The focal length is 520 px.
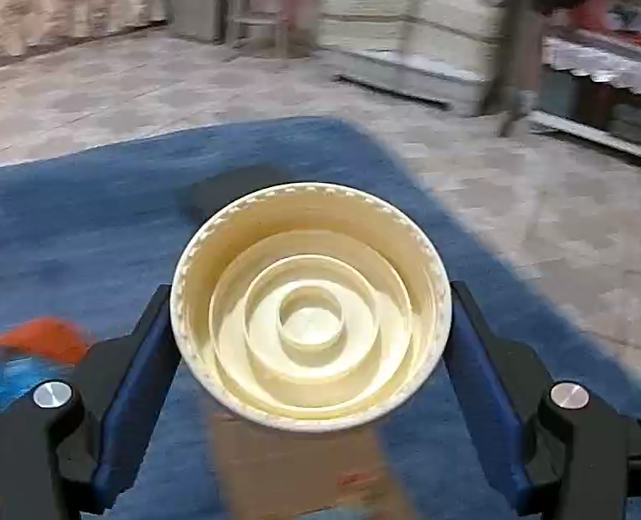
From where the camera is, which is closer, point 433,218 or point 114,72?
point 433,218

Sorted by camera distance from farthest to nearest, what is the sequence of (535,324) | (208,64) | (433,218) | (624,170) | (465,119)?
(208,64) > (465,119) > (624,170) > (433,218) > (535,324)

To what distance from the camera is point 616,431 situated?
0.227 feet

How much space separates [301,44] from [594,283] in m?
1.94

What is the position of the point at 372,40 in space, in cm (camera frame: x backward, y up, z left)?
(-200.2, 89.4, -21.9)

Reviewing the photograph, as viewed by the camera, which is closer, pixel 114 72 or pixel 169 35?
pixel 114 72

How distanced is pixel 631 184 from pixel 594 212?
0.36m

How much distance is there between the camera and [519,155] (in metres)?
1.76

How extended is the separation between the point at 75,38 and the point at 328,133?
2.51 metres

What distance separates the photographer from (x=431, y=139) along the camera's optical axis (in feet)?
5.89

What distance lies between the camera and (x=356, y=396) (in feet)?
0.36

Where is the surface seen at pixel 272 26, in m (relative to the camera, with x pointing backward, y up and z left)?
(-2.486, 1.195, 0.250)

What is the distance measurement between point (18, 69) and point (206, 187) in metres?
2.31

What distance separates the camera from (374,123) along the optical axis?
186.5cm

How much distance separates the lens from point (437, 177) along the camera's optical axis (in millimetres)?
1559

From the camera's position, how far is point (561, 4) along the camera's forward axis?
1547 mm

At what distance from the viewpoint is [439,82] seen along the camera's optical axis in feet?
6.46

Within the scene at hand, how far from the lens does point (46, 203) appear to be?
0.36 meters

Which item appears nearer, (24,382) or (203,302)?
(203,302)

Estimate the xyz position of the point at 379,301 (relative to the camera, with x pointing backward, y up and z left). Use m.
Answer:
(-0.121, -0.010, -0.014)

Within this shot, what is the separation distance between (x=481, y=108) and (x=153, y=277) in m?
1.96

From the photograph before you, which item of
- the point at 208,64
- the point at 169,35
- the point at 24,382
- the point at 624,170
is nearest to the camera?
the point at 24,382

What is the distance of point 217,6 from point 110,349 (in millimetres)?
2773
